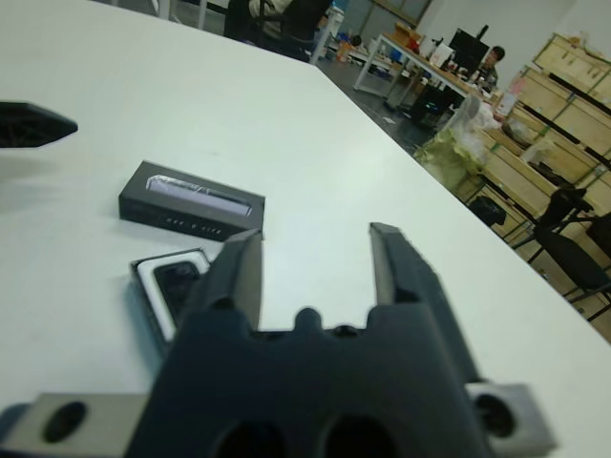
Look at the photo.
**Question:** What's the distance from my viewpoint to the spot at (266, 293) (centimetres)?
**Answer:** 24.2 centimetres

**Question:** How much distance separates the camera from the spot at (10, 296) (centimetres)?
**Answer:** 16.3 centimetres

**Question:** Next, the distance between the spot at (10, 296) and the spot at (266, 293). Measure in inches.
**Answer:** 6.3 inches

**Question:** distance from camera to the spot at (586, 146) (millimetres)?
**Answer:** 2301 millimetres

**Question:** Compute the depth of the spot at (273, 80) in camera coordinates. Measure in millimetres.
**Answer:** 605 millimetres

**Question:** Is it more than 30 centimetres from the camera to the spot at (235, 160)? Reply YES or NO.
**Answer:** YES

